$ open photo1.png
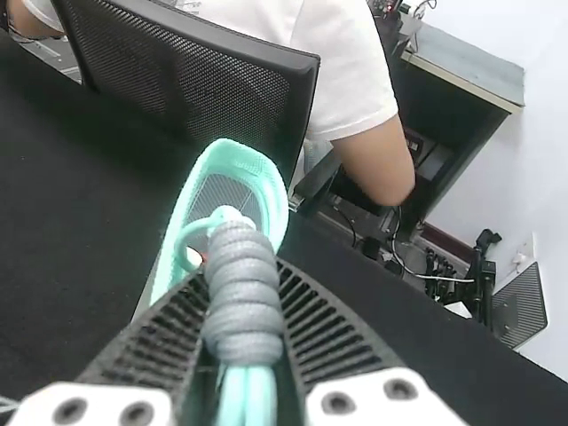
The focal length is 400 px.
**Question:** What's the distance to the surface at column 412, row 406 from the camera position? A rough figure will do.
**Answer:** 7 cm

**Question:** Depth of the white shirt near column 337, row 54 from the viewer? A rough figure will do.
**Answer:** 51 cm

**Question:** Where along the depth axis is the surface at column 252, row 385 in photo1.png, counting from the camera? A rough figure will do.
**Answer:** 9 cm

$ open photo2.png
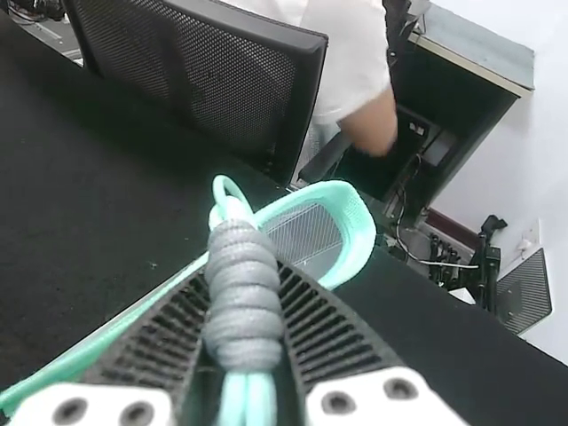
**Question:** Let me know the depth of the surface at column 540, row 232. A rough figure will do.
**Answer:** 136 cm

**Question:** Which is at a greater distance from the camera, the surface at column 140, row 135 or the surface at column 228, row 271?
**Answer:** The surface at column 140, row 135

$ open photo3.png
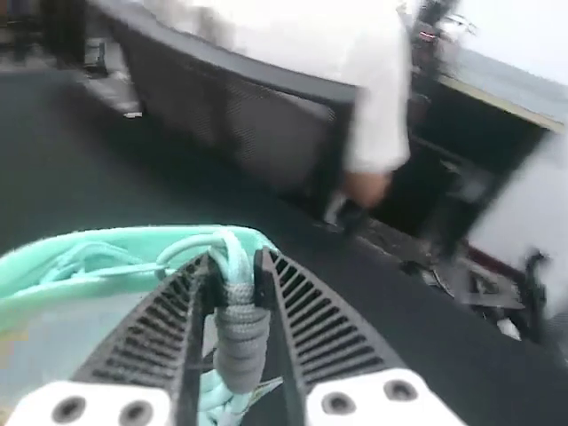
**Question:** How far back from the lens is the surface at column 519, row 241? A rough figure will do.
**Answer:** 169 cm

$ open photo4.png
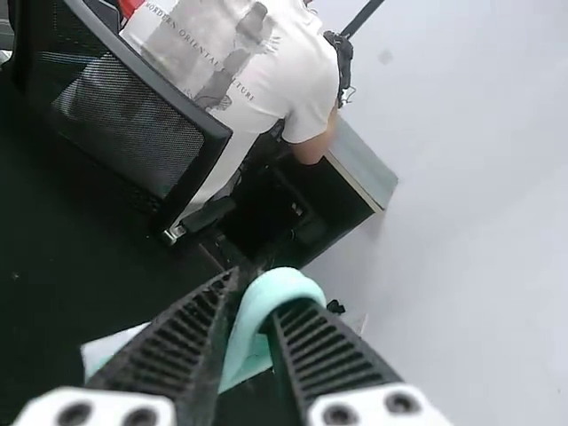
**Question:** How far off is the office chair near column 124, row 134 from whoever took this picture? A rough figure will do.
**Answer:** 66 cm

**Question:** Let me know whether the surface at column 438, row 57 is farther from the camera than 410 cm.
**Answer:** No

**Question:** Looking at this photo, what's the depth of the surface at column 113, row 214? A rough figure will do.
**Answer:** 57 cm

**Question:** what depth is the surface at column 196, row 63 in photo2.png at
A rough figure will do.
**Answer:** 54 cm

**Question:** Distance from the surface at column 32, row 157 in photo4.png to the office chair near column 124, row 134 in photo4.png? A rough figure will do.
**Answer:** 15 cm

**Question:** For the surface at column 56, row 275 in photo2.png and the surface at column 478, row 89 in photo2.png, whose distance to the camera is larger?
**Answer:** The surface at column 478, row 89 in photo2.png

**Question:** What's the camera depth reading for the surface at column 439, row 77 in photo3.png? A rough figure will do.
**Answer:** 142 cm

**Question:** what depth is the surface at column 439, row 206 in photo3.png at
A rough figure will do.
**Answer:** 172 cm

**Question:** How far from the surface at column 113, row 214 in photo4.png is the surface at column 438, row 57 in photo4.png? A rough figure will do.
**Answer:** 167 cm

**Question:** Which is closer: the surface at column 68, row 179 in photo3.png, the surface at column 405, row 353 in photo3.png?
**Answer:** The surface at column 405, row 353 in photo3.png

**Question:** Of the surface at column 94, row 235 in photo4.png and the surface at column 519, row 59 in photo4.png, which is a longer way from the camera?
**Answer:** The surface at column 519, row 59 in photo4.png

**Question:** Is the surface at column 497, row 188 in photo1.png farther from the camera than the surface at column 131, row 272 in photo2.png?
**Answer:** Yes

